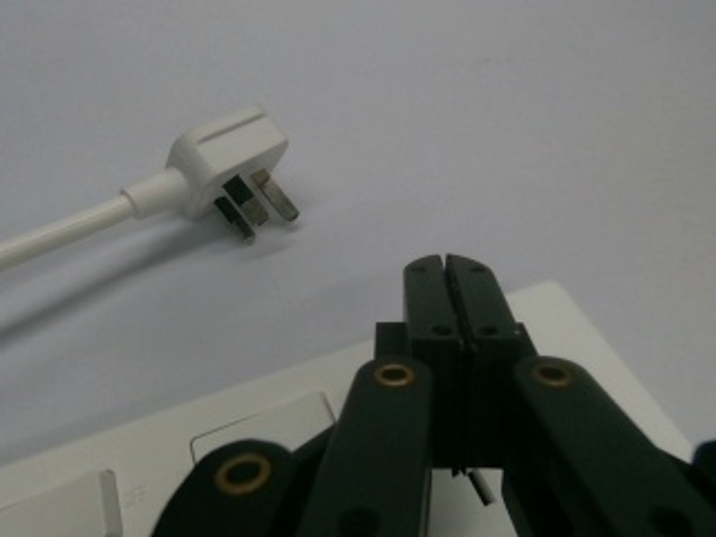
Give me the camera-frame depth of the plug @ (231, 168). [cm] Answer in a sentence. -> In this image, the depth of the plug @ (231, 168) is roughly 15 centimetres.
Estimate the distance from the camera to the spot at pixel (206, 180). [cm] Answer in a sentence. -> The distance between the lens and the spot at pixel (206, 180) is 15 centimetres.
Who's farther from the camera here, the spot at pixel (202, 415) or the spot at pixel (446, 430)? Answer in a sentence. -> In terms of distance to the camera, between the spot at pixel (202, 415) and the spot at pixel (446, 430) the larger belongs to the spot at pixel (202, 415).
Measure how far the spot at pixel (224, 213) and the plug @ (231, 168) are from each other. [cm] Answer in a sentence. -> The vector from the spot at pixel (224, 213) to the plug @ (231, 168) has a length of 2 centimetres.
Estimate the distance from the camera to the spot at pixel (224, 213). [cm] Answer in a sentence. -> From the lens, the spot at pixel (224, 213) is about 17 centimetres away.
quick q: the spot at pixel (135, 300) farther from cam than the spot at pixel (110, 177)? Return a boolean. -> false
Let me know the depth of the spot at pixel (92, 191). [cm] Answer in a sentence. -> The spot at pixel (92, 191) has a depth from the camera of 18 centimetres.
